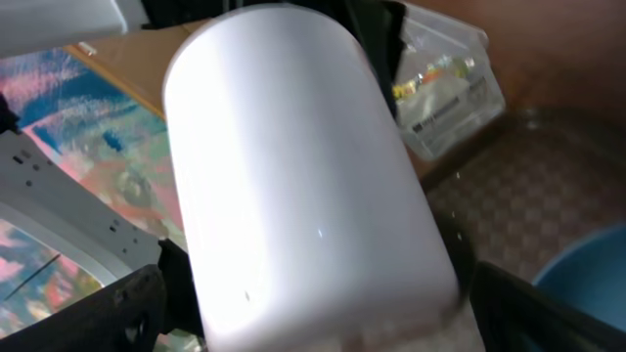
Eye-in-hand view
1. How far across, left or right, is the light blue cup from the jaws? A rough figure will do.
17 cm right
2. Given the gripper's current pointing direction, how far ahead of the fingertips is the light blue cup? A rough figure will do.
8 cm
